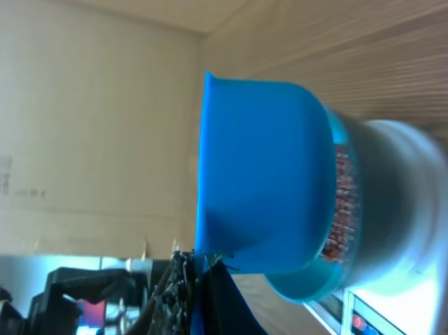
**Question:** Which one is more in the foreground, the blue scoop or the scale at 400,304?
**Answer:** The blue scoop is in front.

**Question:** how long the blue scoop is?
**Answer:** Maybe 7.3 centimetres.

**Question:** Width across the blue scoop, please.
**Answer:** Looks like 4.9 centimetres.

